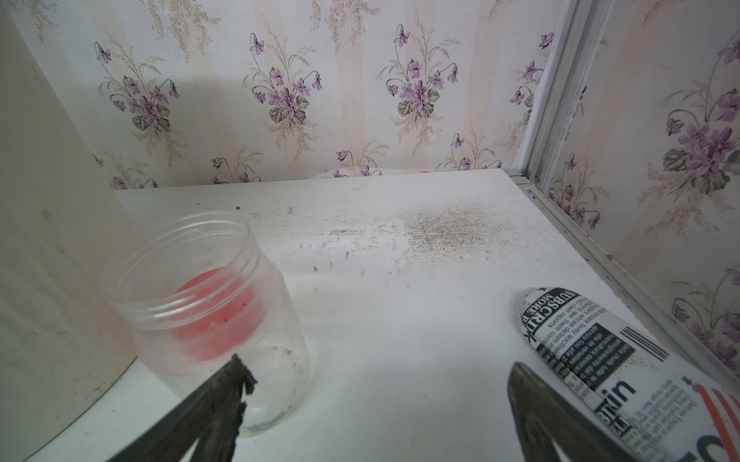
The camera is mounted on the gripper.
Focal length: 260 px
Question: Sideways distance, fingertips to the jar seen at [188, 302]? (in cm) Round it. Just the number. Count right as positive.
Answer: -8

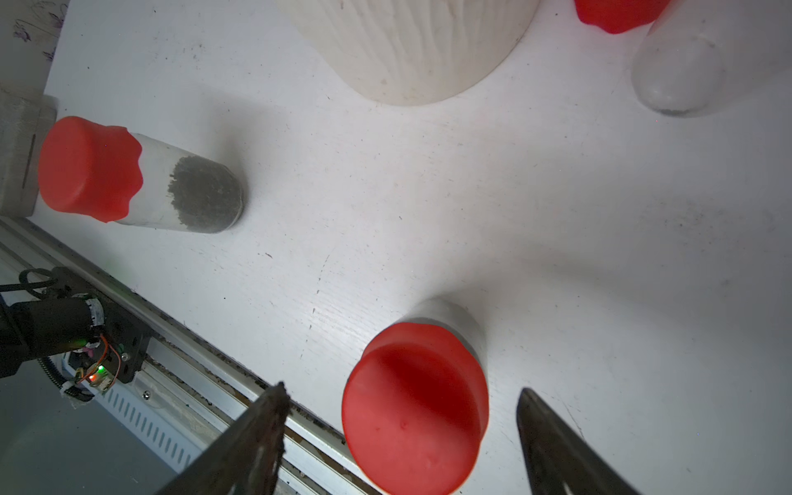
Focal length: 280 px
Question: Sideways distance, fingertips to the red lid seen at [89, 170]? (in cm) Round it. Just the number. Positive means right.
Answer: -21

